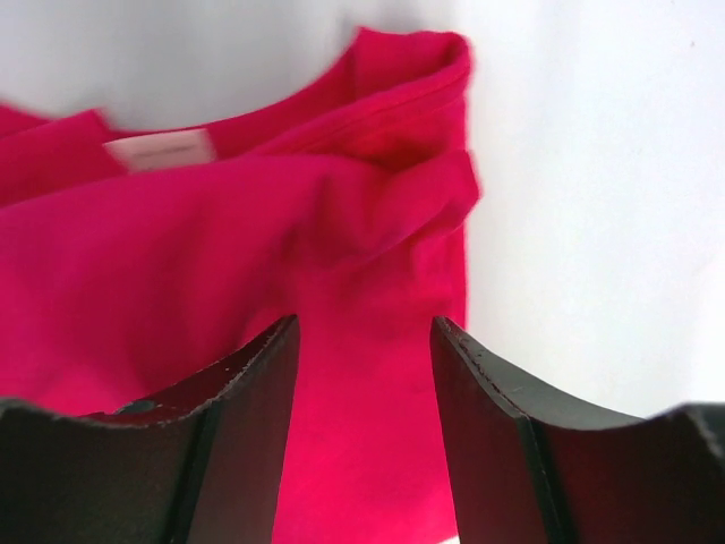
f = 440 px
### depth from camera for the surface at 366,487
About 7.5 in

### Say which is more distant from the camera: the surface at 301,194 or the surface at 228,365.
The surface at 301,194

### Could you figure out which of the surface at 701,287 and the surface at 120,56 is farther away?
The surface at 701,287

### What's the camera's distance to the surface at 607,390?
About 9.4 in

